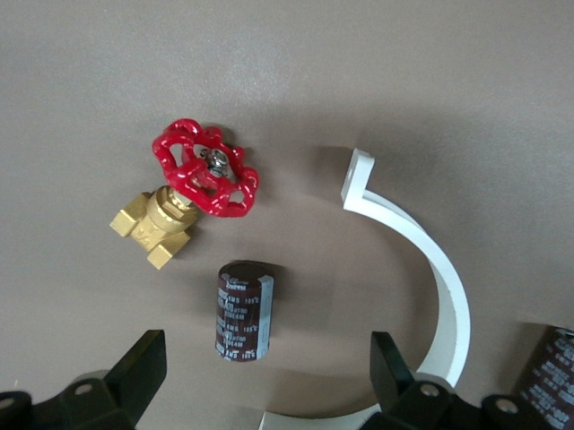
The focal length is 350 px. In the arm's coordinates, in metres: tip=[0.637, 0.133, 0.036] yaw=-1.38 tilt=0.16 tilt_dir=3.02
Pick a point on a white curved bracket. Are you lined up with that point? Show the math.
White curved bracket: pixel (456, 313)
Going straight down, the gripper lands at: (272, 326)
Offset right in the image ≈ 0.093 m
Offset up in the image ≈ 0.012 m
Image right, in the arm's axes = (cos(yaw), sin(yaw)) = (cos(-1.38), sin(-1.38)) = (0.190, -0.982)
Image up, in the arm's axes = (-sin(yaw), cos(yaw)) = (0.982, 0.190)
Move = offset right × image right + offset up × image up = 0.093 × (0.190, -0.982) + 0.012 × (0.982, 0.190) = (0.029, -0.089) m
New position = tip + move = (0.637, 0.133) + (0.029, -0.089) = (0.666, 0.044) m
Length of the move = √(0.029² + (-0.089)²) = 0.094 m
Lined up (within 0.02 m)? 0.094 ≥ 0.02, so no
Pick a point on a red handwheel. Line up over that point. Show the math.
Red handwheel: pixel (202, 175)
Going straight down, the gripper lands at: (272, 326)
Offset right in the image ≈ -0.024 m
Offset up in the image ≈ 0.083 m
Image right, in the arm's axes = (cos(yaw), sin(yaw)) = (cos(-1.38), sin(-1.38)) = (0.190, -0.982)
Image up, in the arm's axes = (-sin(yaw), cos(yaw)) = (0.982, 0.190)
Move = offset right × image right + offset up × image up = -0.024 × (0.190, -0.982) + 0.083 × (0.982, 0.190) = (0.077, 0.039) m
New position = tip + move = (0.637, 0.133) + (0.077, 0.039) = (0.714, 0.172) m
Length of the move = √(0.077² + 0.039²) = 0.086 m
Lined up to begin with (within 0.02 m)? 0.086 ≥ 0.02, so no
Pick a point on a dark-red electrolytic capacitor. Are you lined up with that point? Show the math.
Dark-red electrolytic capacitor: pixel (245, 309)
Going straight down, the gripper lands at: (272, 326)
Offset right in the image ≈ -0.012 m
Offset up in the image ≈ 0.015 m
Image right, in the arm's axes = (cos(yaw), sin(yaw)) = (cos(-1.38), sin(-1.38)) = (0.190, -0.982)
Image up, in the arm's axes = (-sin(yaw), cos(yaw)) = (0.982, 0.190)
Move = offset right × image right + offset up × image up = -0.012 × (0.190, -0.982) + 0.015 × (0.982, 0.190) = (0.012, 0.015) m
New position = tip + move = (0.637, 0.133) + (0.012, 0.015) = (0.649, 0.148) m
Length of the move = √(0.012² + 0.015²) = 0.019 m
Lined up (within 0.02 m)? 0.019 < 0.02, so yes
